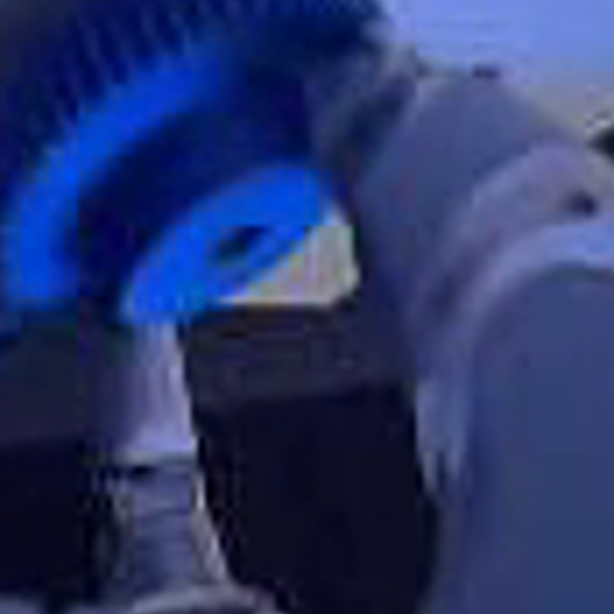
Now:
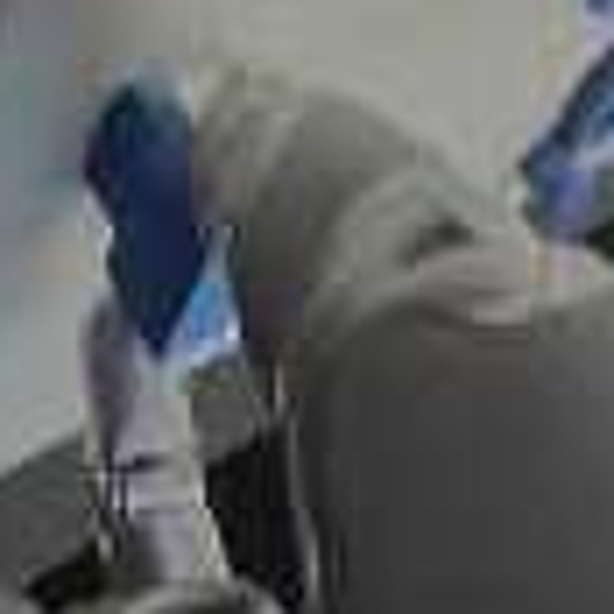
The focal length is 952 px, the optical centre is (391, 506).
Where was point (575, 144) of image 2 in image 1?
out of view
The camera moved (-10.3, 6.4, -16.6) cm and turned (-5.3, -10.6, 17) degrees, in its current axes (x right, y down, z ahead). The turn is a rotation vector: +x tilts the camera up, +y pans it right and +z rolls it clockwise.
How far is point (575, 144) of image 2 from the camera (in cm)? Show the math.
Match in image 1: out of view, so can't triangulate
Estimated depth ≈ 29.7 cm
